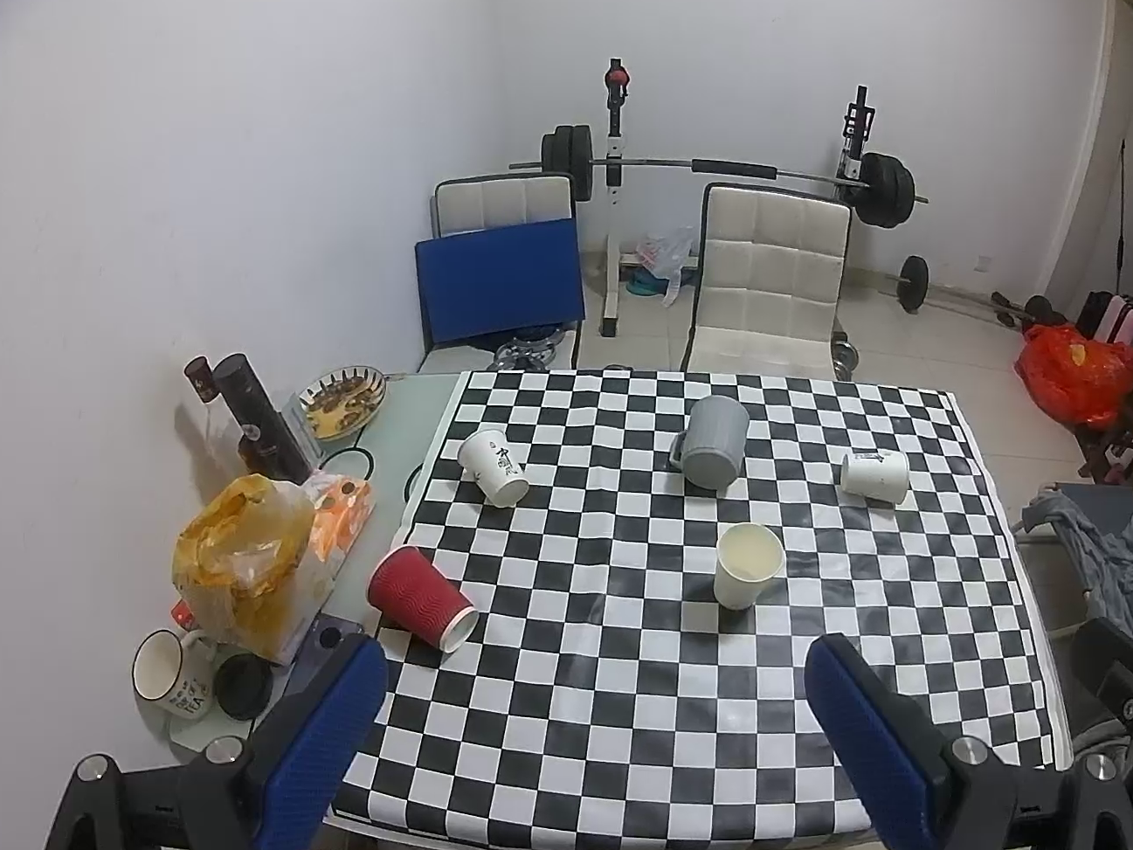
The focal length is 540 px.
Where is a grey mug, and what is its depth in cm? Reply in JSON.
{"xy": [711, 441], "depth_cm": 67.0}
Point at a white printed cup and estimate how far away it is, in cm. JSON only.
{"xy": [494, 466], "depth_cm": 67.5}
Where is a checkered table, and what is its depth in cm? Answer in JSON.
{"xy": [677, 729], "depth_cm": 50.9}
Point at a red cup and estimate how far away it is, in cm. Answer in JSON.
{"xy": [419, 598], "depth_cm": 54.1}
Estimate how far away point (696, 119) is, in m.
1.91
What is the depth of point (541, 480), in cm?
73.0
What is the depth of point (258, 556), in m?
0.42
